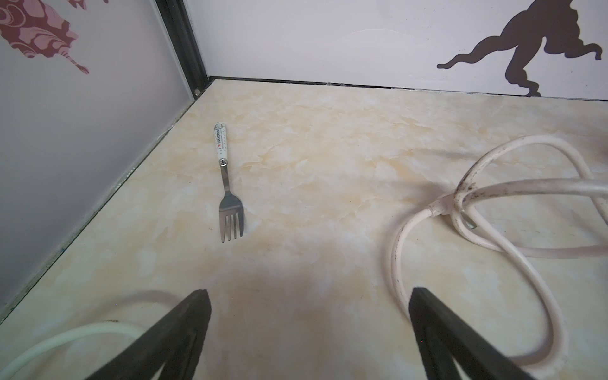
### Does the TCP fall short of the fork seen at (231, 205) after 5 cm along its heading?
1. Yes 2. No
1

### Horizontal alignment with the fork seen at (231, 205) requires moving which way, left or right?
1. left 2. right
1

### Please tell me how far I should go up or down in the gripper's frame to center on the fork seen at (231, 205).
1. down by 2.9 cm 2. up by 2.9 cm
1

